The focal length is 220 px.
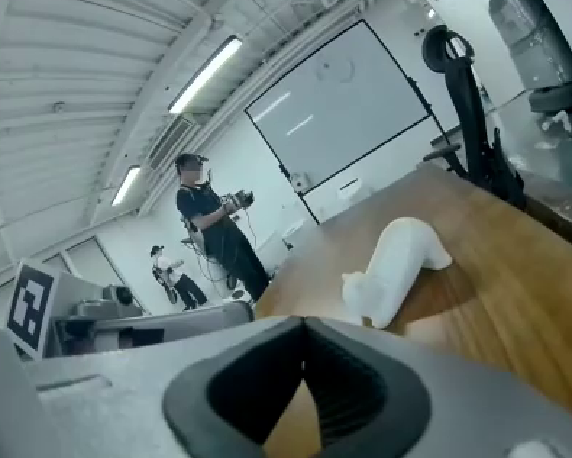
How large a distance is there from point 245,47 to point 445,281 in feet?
11.008

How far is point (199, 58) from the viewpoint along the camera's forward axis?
214.1 centimetres

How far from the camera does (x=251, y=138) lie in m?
3.495

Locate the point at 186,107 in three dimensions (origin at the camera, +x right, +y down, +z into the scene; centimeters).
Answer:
(-158.2, -183.4, 295.2)

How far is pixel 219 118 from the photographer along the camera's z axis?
3.142 m

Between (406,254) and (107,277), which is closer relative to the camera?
(406,254)

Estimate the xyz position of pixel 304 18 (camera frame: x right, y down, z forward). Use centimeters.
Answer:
(20.6, -292.3, 224.6)

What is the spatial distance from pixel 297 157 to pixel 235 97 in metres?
2.034

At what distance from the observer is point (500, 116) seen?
5.992 feet

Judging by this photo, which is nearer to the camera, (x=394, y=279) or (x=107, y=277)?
(x=394, y=279)

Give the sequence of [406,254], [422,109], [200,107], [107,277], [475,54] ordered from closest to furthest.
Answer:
[406,254], [422,109], [475,54], [200,107], [107,277]

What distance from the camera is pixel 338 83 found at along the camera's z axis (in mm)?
1400

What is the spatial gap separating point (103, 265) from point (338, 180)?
5.009 metres

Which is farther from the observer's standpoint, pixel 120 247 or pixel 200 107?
pixel 120 247

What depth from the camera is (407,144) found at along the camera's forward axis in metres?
2.751

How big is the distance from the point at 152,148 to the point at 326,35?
3.181 meters

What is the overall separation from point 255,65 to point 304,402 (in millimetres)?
3850

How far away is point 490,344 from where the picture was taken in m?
0.140

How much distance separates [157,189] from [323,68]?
3.930 metres

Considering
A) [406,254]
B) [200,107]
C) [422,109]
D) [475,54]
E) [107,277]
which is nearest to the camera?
[406,254]

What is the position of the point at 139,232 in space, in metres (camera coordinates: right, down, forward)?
(-3.331, 0.133, 4.550)

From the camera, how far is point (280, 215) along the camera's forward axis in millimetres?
3810

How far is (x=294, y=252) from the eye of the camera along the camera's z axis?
2.683 feet
